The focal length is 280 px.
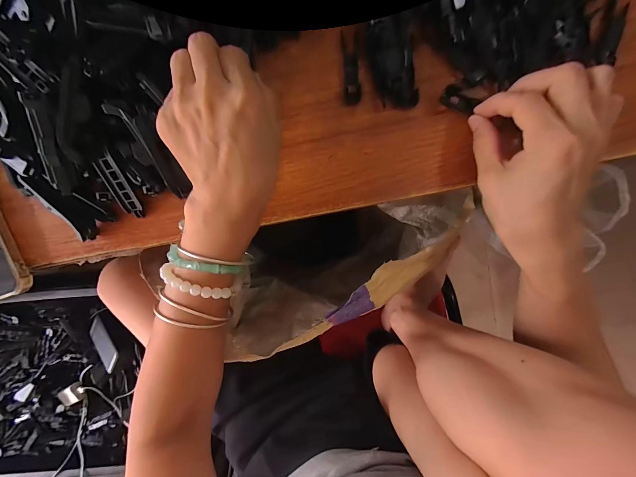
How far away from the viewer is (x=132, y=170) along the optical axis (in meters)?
0.23

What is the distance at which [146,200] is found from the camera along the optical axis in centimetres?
25.1

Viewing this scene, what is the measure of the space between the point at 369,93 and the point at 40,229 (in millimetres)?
325

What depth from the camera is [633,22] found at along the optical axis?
22.4 centimetres

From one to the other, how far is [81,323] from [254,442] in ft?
1.83

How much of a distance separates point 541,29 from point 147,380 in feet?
1.31

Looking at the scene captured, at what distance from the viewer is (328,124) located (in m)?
0.24

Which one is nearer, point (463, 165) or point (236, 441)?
point (463, 165)

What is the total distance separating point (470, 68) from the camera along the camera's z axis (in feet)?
0.74

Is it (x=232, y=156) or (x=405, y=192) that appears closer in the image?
(x=232, y=156)

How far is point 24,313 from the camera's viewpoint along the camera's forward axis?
2.085 feet

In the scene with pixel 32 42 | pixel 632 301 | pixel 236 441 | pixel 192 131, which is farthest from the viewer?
pixel 632 301

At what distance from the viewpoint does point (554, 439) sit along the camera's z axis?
0.442 ft

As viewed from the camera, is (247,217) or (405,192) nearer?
(247,217)

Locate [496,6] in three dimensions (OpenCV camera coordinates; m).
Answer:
(0.129, -0.168, 0.205)

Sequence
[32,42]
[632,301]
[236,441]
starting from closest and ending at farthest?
[32,42] < [236,441] < [632,301]

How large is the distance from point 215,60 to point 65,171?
0.16 meters

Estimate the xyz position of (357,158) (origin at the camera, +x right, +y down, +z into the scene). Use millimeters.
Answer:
(34, -69, 245)

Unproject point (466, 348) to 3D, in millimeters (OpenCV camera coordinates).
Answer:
(123, 91, 235)

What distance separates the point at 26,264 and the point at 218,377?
8.41 inches

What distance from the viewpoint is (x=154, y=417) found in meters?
0.21

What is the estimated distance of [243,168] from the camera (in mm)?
180

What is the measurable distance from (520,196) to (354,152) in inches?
4.97
